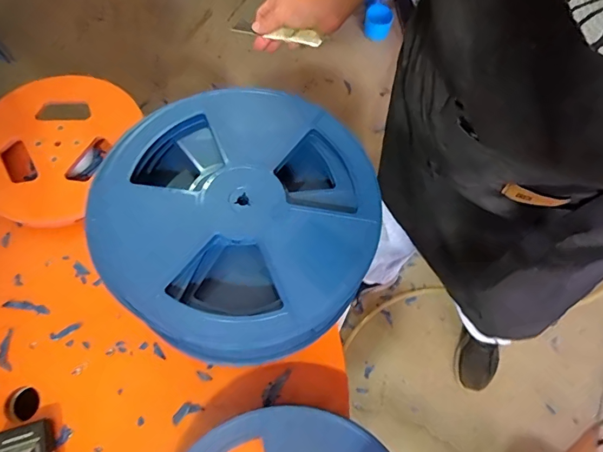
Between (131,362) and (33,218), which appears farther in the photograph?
(33,218)

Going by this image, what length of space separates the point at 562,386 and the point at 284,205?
3.261 feet

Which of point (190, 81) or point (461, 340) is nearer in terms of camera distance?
point (461, 340)

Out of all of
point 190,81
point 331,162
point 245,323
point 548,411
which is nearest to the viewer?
point 245,323

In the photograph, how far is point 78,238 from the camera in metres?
0.652

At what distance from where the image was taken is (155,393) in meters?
0.586

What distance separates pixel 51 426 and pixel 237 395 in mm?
240

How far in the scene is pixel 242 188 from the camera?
19.83 inches

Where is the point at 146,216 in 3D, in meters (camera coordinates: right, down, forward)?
(-0.179, -0.011, 0.495)

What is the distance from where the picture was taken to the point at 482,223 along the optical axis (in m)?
0.586

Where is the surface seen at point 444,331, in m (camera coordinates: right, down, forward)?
(0.368, 0.272, 1.106)

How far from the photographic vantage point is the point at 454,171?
468 mm

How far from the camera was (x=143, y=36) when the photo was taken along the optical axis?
1.388m

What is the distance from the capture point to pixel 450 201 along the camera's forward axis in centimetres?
60.5

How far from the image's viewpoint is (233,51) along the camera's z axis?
4.599ft

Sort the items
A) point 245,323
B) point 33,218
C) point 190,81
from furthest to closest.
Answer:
1. point 190,81
2. point 33,218
3. point 245,323

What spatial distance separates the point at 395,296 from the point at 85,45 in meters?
1.234

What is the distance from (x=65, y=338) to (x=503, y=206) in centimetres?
60.3

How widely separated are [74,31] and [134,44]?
190mm

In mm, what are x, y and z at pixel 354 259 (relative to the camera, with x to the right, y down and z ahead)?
(60, 38, 488)

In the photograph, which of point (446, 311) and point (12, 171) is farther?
point (446, 311)

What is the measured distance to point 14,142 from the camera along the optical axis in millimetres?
681

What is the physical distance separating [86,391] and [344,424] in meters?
0.347
